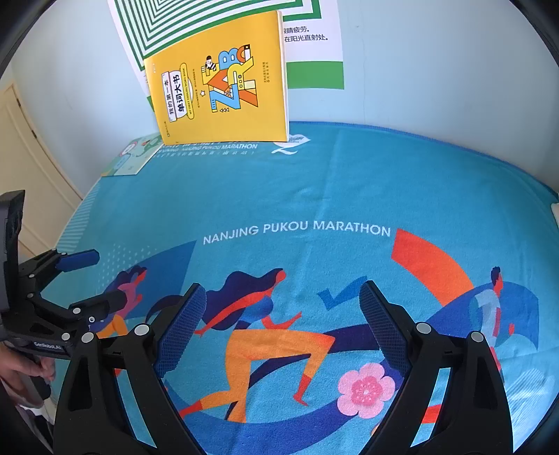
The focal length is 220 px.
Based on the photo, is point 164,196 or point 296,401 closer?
point 296,401

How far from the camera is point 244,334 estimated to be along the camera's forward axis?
0.178 meters

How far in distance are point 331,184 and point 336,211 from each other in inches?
1.75

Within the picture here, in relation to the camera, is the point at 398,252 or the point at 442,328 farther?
the point at 398,252

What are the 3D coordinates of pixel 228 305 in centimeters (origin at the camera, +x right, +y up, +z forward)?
(-5.3, -7.6, 19.7)

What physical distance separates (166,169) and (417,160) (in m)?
0.451

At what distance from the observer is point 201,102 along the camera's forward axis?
0.343 metres

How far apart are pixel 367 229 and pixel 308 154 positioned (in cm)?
15.6

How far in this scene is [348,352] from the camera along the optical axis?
153 mm

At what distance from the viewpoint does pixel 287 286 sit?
19.9cm

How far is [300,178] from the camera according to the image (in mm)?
283

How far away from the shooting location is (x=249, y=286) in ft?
0.676

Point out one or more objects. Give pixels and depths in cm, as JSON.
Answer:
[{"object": "printed marathon towel", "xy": [349, 182], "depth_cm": 26.4}]

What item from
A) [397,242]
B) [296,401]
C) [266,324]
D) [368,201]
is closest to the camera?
[296,401]

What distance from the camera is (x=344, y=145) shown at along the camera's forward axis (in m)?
0.313

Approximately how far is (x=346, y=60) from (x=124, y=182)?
0.521 m

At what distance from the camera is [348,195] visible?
25.1 centimetres

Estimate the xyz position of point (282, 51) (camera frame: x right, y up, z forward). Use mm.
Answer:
(0, 267, 243)
